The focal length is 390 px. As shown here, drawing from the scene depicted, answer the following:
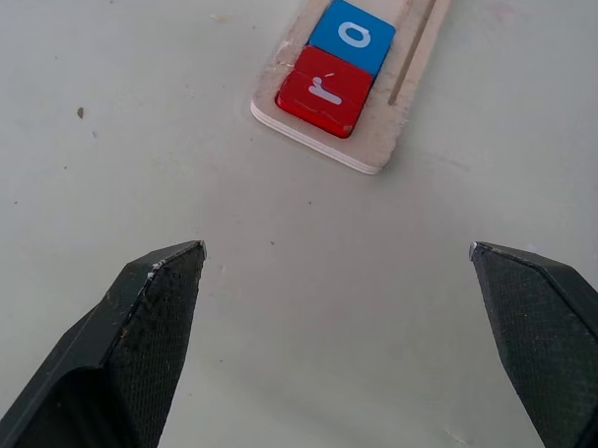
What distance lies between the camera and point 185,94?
15.0 cm

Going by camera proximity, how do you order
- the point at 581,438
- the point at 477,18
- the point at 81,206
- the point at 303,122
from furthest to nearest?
the point at 477,18 → the point at 303,122 → the point at 81,206 → the point at 581,438

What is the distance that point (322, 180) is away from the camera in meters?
0.151

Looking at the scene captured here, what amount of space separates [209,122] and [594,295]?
12.9cm

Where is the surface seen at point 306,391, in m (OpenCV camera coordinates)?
(0.003, 0.054, 0.124)

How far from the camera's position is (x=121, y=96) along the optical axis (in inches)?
5.69

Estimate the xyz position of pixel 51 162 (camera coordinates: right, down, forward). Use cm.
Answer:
(-8.5, -2.1, 13.3)

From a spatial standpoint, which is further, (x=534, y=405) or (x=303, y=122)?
(x=303, y=122)

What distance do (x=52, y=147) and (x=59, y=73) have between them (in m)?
0.030

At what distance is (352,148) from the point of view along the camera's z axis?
0.514ft

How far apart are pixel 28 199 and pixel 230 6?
11.0 cm

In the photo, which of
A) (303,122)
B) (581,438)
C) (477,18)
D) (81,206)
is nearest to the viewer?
(581,438)

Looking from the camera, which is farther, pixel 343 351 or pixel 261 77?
pixel 261 77

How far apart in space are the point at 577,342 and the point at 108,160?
0.466ft

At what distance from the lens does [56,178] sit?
13.2 centimetres

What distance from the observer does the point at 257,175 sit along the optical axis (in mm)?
146

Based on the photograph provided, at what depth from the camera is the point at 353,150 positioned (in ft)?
0.513

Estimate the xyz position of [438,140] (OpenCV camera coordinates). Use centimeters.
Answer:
(6.0, -3.6, 16.6)

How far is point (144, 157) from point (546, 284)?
0.419 feet

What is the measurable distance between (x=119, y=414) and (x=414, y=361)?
0.330 ft

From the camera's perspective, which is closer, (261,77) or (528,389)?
(528,389)

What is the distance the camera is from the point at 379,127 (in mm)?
162

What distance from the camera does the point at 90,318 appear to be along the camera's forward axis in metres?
0.065
